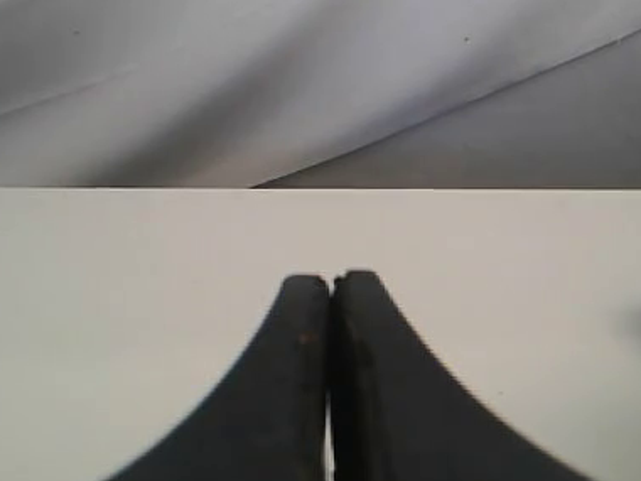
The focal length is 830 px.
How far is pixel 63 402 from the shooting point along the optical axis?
0.47 metres

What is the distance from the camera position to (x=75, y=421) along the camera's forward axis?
1.501 feet

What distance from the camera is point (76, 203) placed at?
0.69 metres

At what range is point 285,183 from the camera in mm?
995

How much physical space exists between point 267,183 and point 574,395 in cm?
57.7

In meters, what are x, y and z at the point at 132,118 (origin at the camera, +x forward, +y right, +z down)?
(0.944, -0.216, -0.139)

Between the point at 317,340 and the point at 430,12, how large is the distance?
0.85m

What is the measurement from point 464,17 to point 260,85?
24.2cm

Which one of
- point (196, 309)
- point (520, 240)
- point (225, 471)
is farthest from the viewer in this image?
point (520, 240)

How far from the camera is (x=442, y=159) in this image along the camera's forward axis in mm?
989

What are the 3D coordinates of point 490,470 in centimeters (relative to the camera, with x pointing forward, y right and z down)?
(7.0, 1.4, 1.8)

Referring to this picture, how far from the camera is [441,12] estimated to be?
901 mm

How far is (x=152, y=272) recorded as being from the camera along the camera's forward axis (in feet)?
1.94

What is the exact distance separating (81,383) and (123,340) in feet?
0.14

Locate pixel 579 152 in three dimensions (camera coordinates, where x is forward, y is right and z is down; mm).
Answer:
(994, 311, -105)

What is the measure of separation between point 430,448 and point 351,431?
21mm

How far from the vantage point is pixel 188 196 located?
2.291 feet

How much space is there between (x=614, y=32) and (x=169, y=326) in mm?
644

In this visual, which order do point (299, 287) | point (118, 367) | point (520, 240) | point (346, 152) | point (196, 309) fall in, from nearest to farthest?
point (299, 287), point (118, 367), point (196, 309), point (520, 240), point (346, 152)

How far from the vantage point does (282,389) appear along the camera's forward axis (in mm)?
85

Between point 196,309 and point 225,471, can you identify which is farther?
point 196,309

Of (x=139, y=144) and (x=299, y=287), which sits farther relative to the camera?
(x=139, y=144)

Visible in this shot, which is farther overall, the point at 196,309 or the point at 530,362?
the point at 196,309
